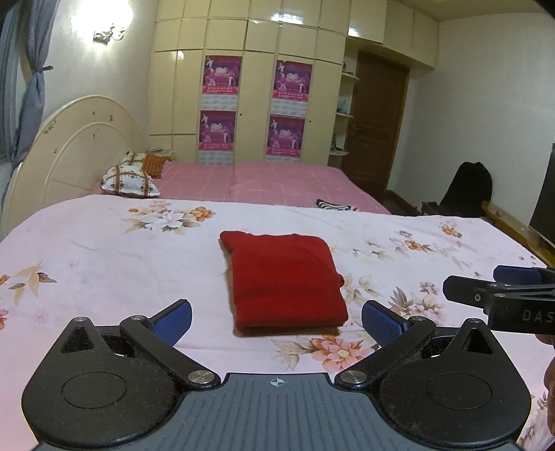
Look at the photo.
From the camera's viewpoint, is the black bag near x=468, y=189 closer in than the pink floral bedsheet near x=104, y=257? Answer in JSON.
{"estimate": false}

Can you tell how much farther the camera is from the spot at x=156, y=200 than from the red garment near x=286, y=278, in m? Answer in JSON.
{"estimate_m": 0.31}

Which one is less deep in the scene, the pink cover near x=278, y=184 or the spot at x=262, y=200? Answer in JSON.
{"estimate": "spot at x=262, y=200"}

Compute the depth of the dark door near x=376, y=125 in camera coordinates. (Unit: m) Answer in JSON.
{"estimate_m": 3.16}

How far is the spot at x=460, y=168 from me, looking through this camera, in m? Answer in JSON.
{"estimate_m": 2.15}

